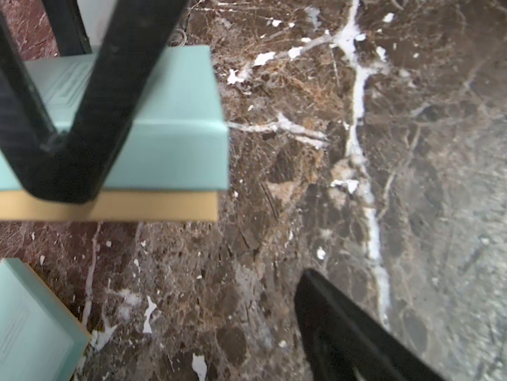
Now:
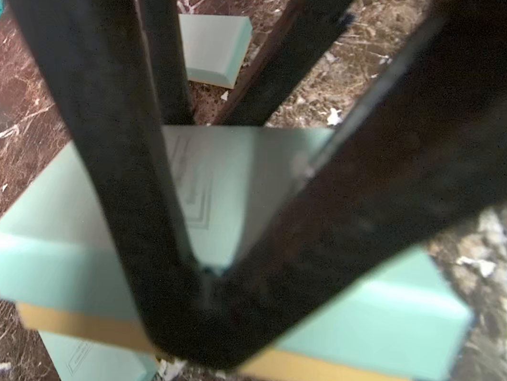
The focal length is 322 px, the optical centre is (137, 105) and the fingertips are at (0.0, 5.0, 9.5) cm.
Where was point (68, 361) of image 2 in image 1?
out of view
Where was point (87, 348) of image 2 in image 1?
[16, 334]
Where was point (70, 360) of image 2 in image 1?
out of view
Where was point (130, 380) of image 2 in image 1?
[59, 354]
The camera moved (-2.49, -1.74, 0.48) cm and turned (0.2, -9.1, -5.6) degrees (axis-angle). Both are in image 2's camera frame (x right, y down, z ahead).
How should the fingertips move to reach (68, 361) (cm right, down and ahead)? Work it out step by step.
In image 1: out of view, so can't triangulate
Depth by eye ≈ 21.4 cm
Right of the camera ≈ -4.5 cm
Down from the camera ≈ 16.0 cm
Offset = (right, down, depth) - fingertips = (-4.5, 16.0, 21.4) - (0.0, 5.0, 9.5) = (-4.5, 11.0, 11.9) cm
Would closing now pinch that exact spot? no
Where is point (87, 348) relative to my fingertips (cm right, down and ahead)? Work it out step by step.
In image 1: (16, 334)
Lens distortion: small
Corrected for the turn = (16, 334) rotated by (-0.2, 9.1, 5.6) degrees = (51, 314)
Shift in x = 51 - 87 = -36 px
Pixels from centre = 51 - 137 = -86 px
Depth = (focal length · move right - pixels from centre · move ahead) / shift = (322 · (-2.49) - (-86) · 0.48) / (-36) = (-801.78 - (-41.28)) / (-36) = -760.5 / (-36) = 21.1 cm
Right of the camera ≈ -3.2 cm
Down from the camera ≈ 14.9 cm
Offset = (right, down, depth) - fingertips = (-3.2, 14.9, 21.1) - (0.0, 5.0, 9.5) = (-3.2, 9.9, 11.6) cm
Would closing now pinch that exact spot? no
